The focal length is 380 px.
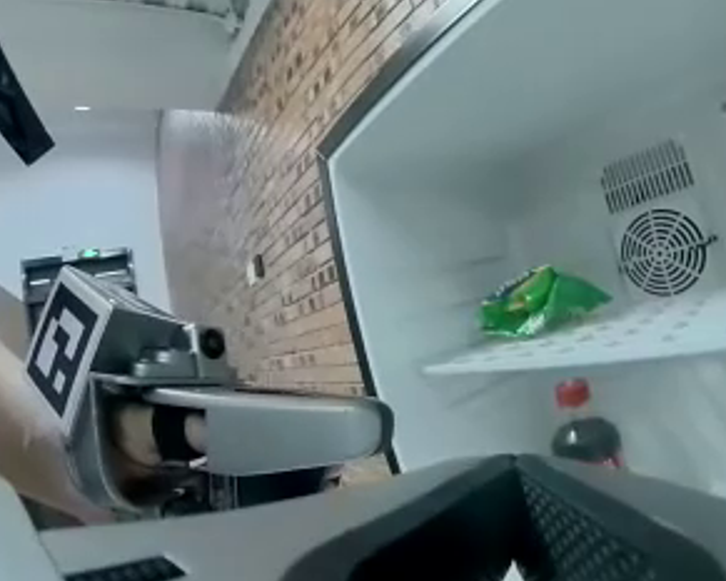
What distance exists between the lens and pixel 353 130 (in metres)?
0.289

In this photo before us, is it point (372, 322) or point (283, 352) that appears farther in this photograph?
point (283, 352)

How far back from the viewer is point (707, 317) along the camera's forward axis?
0.503ft

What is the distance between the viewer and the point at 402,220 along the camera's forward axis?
352mm

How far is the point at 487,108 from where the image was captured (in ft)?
0.836

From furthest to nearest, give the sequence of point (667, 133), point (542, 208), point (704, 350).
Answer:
point (542, 208), point (667, 133), point (704, 350)

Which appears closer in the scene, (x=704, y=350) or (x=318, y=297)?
(x=704, y=350)

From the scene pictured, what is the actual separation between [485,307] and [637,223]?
0.534 feet

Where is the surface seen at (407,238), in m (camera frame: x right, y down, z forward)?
(0.040, -0.049, 0.352)

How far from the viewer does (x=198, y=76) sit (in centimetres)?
188.8

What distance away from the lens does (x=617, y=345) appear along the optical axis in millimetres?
171

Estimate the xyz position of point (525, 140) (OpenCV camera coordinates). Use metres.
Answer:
(0.143, -0.142, 0.312)

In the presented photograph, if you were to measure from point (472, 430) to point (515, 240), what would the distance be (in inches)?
8.32

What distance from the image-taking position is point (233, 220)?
6.508ft

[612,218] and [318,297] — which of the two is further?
[318,297]

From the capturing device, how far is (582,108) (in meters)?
0.253

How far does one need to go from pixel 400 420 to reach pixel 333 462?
18.0 cm

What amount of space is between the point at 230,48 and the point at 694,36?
218.7cm

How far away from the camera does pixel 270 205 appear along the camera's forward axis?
1.493m

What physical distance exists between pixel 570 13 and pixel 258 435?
9.92 inches

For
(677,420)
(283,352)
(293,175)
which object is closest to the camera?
(677,420)

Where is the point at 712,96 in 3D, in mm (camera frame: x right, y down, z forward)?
(262, -160, 187)

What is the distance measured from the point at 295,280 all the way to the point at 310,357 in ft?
0.882
